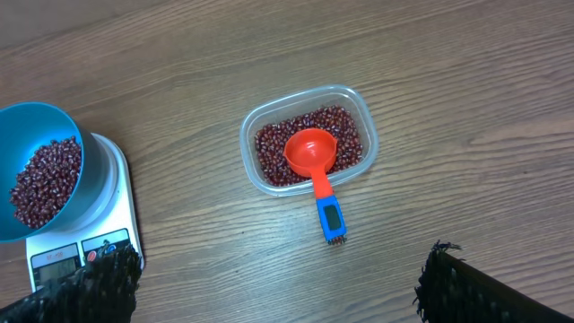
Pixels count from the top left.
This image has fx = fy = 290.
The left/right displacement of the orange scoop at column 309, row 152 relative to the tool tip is 3.1 centimetres to the right.
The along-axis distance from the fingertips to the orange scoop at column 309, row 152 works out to 27.9 centimetres.
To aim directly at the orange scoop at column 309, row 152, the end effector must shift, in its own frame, down.
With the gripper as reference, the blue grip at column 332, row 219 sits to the right.
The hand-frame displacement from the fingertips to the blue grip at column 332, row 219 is 4.7 centimetres to the right, 10.6 centimetres down and 17.3 centimetres forward.
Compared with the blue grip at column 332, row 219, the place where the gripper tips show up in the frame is lower.
